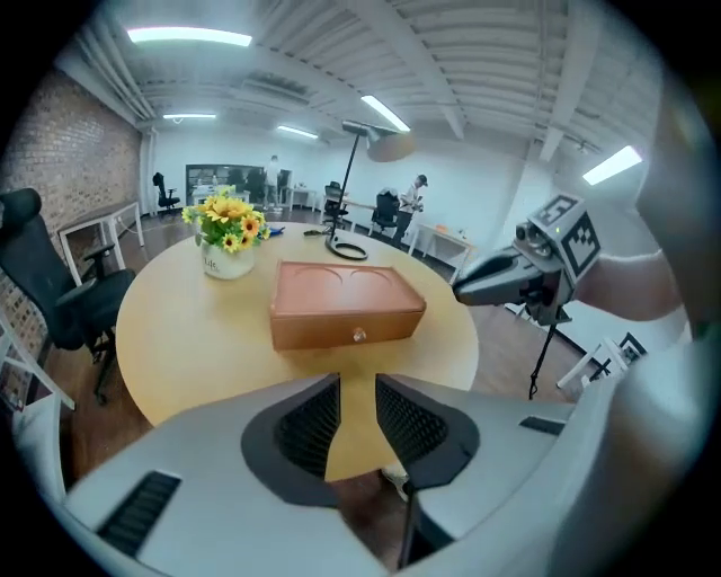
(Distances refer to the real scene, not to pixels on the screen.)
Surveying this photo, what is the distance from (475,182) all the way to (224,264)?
3863 millimetres

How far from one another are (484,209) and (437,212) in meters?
0.936

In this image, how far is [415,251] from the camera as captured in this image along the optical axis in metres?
3.616

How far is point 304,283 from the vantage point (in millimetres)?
255

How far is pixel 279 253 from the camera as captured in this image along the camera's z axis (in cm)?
49.0

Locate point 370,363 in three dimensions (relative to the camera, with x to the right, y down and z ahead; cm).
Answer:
(1.4, 11.7, 23.9)

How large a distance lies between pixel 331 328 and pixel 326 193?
13.450ft

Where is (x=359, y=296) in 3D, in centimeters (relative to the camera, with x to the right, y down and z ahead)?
(-0.1, 1.8, 26.0)

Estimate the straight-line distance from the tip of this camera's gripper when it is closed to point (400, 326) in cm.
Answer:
17.3

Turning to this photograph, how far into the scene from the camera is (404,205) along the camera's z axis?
2.948 metres

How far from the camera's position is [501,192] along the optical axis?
91.95 inches

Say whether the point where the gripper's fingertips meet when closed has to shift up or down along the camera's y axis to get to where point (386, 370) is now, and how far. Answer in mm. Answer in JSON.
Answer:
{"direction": "down", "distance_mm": 72}

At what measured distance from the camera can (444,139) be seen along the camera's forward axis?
2644mm

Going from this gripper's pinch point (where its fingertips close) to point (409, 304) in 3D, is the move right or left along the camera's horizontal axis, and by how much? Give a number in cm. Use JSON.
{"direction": "right", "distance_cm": 7.2}

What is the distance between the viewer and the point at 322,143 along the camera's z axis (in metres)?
4.475

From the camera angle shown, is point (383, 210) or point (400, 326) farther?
point (383, 210)

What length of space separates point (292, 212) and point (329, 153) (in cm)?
220.9

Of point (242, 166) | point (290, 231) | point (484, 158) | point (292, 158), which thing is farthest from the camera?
point (292, 158)

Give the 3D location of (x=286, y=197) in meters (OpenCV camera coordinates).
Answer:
(-2.400, -2.836, 4.911)

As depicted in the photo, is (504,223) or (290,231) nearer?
(290,231)

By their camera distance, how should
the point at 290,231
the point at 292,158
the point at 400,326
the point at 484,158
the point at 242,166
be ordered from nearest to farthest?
the point at 400,326
the point at 290,231
the point at 484,158
the point at 242,166
the point at 292,158

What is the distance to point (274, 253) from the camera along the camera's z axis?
0.481 metres

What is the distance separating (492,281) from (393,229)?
152.92 inches

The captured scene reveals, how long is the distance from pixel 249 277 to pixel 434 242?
362.5cm

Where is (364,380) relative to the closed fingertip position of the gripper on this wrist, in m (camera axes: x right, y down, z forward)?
(-0.003, 0.076, 0.103)

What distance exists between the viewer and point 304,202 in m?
5.349

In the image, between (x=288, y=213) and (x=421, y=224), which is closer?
(x=421, y=224)
